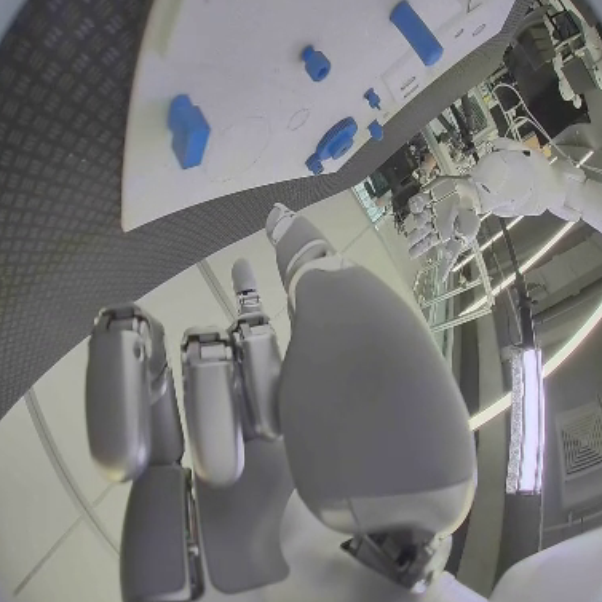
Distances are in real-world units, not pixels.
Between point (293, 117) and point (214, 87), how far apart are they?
0.094 metres

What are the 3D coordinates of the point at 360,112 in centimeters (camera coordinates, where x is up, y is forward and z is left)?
(19.9, 23.7, -7.7)

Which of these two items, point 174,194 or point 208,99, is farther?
point 174,194

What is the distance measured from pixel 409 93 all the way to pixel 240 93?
0.276 metres

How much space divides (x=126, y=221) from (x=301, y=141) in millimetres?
186

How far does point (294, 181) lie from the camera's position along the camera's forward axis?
332mm

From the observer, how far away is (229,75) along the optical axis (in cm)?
9.1

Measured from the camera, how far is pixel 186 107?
84 mm

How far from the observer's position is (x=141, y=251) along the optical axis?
0.178 metres

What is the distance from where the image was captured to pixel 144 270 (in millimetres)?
209

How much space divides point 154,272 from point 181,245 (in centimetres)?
4.5

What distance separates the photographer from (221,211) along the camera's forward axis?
0.243 m

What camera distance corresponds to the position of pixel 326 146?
24.5cm

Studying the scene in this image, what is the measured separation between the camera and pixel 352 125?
0.236 meters

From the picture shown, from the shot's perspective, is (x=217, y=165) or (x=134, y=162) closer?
(x=134, y=162)

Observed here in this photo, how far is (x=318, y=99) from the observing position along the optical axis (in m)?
0.165

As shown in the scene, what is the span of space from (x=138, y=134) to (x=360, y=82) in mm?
201

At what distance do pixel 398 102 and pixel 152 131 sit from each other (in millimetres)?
329

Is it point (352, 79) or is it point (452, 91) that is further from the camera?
point (452, 91)

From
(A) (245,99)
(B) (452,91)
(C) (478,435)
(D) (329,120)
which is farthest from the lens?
(C) (478,435)

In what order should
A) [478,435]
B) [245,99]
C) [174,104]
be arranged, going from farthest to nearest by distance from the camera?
1. [478,435]
2. [245,99]
3. [174,104]

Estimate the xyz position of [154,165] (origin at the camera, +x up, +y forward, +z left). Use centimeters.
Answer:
(6.9, 10.8, 9.3)

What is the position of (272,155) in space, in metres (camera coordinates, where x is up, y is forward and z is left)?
(0.123, 0.209, 0.031)
